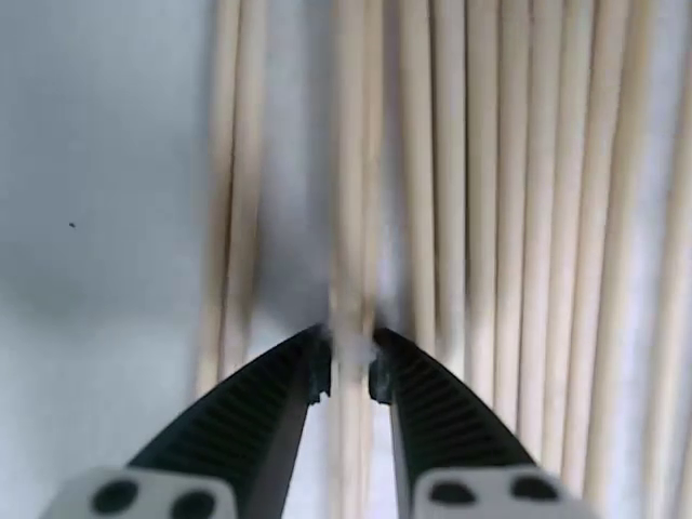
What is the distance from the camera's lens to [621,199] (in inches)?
4.86

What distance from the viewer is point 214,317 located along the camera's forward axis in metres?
0.135

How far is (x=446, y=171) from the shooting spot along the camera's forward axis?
0.118 m

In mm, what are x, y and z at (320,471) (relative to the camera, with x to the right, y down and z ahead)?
(-11, 64, 147)

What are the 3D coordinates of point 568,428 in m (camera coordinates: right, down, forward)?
(0.063, 0.051, 0.147)

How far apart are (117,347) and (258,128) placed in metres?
0.075

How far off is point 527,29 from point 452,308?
0.228 ft

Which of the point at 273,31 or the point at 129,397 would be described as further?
the point at 129,397

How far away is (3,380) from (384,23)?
14.5 cm

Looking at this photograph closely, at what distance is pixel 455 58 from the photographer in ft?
0.361

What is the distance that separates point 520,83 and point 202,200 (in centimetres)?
8.2

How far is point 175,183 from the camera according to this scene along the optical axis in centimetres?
12.1

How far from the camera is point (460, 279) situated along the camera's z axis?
0.129 metres

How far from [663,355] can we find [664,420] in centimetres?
2.2

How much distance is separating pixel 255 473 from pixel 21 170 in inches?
3.78

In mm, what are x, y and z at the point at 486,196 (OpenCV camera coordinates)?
(33, -16, 124)

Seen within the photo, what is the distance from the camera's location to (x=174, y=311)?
13.4 centimetres

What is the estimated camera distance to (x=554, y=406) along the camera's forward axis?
0.145 metres

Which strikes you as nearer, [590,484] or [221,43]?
[221,43]

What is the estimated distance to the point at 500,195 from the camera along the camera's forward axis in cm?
12.6

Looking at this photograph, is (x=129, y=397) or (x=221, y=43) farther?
(x=129, y=397)
